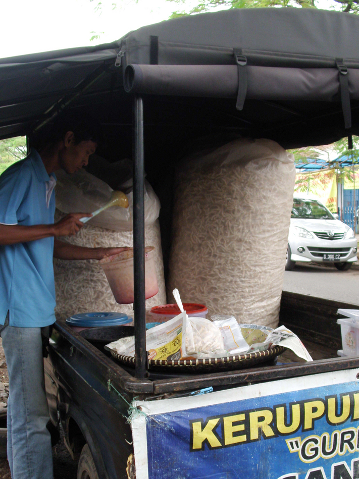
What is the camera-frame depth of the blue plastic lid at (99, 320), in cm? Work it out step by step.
Edges: (65, 321), (131, 317)
Actual size across the line of sight: about 33.4 cm
Size in pixels = sqrt((131 - 65)^2 + (321 - 317)^2) = 66 px
Focal length: about 510 px
Depth = focal length * actual size / size in pixels = 510 * 33.4 / 66 = 258.1 cm
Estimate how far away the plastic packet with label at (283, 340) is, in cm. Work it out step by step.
Edges: (241, 328), (312, 360)
Actual size across the line of sight: about 27.7 cm
Size in pixels = sqrt((312 - 241)^2 + (360 - 328)^2) = 78 px
Depth = focal length * actual size / size in pixels = 510 * 27.7 / 78 = 181.1 cm
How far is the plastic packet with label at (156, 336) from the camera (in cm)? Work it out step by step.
Edges: (107, 347), (186, 313)
Actual size across the line of sight: about 31.0 cm
Size in pixels = sqrt((186 - 107)^2 + (347 - 313)^2) = 86 px
Depth = focal length * actual size / size in pixels = 510 * 31.0 / 86 = 183.8 cm
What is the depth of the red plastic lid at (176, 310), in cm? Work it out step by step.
Edges: (150, 309), (207, 309)
Actual size across the line of sight: about 28.8 cm
Size in pixels = 207 - 150 = 57 px
Depth = focal length * actual size / size in pixels = 510 * 28.8 / 57 = 257.7 cm
